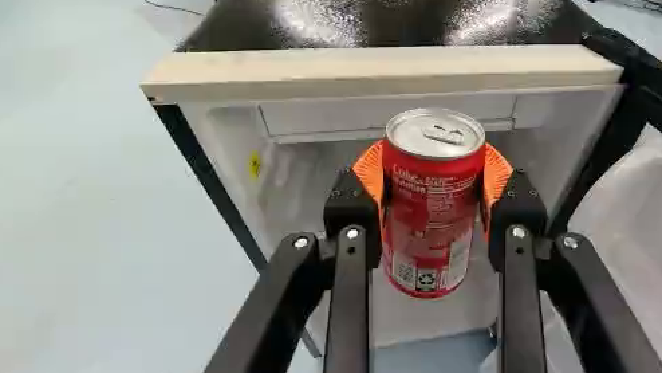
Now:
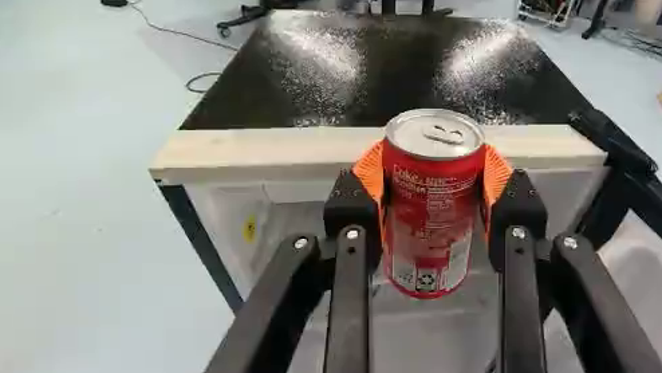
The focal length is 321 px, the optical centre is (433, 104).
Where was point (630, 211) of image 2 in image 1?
[647, 124]
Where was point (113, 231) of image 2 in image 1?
[127, 199]
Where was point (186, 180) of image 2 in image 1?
[181, 99]
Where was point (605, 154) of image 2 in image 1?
[620, 69]
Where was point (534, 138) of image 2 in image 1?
[544, 56]
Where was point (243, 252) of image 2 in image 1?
[249, 188]
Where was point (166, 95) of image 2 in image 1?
hidden
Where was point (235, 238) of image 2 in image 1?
[239, 170]
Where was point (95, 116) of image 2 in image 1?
[101, 92]
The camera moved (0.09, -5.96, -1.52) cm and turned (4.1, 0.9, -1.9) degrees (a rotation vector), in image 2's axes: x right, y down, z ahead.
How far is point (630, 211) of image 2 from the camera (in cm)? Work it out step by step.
Match in image 1: (647, 124)
Lens distortion: small
Corrected for the turn = (647, 124) rotated by (-4.1, -0.9, 1.9) degrees = (640, 154)
Parallax in y = 154 - 211 = -57 px
Pixels from centre = 154 - 104 = 50 px
Depth = (focal length * move down - pixels from centre * move ahead) / parallax = (321 * (-5.96) - 50 * (-1.52)) / (-57) = (-1913.16 - (-76)) / (-57) = -1837.16 / (-57) = 32.2 cm
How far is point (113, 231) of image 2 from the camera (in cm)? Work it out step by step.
Match in image 1: (127, 199)
Lens distortion: too large to triangulate
Depth by eye ~ 100.9 cm
